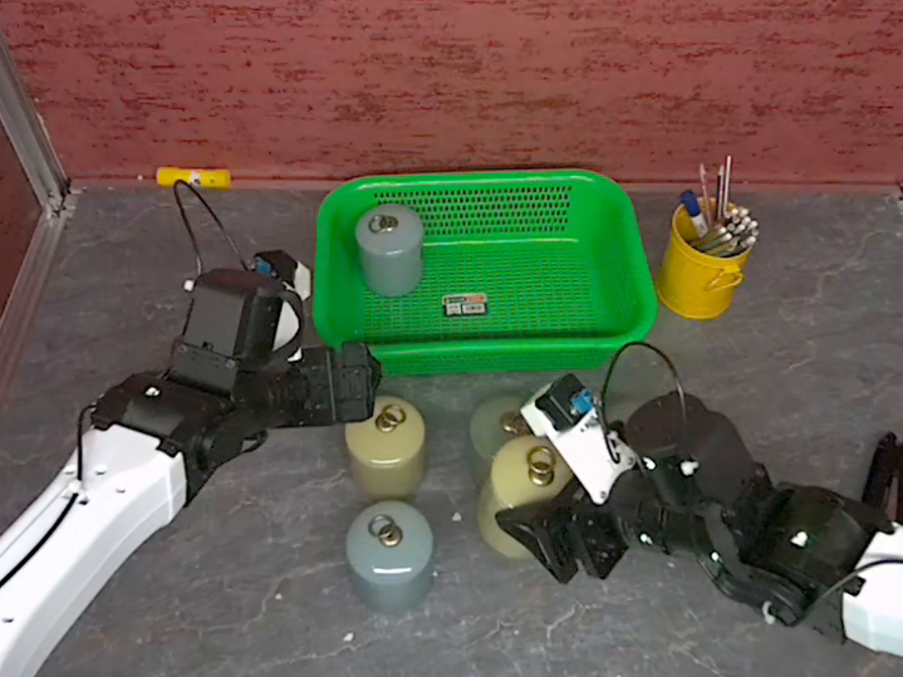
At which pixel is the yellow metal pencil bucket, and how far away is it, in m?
(698, 283), 1.048 m
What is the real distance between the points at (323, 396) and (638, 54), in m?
0.612
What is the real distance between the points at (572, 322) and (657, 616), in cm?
34.9
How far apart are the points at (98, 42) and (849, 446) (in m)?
0.983
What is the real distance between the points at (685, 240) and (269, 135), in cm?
55.7
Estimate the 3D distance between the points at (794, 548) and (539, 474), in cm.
23.3
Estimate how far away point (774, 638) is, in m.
0.863
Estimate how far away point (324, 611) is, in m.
0.877
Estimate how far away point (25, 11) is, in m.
1.058
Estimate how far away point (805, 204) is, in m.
1.227
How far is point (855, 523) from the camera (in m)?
0.565
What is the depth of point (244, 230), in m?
1.193
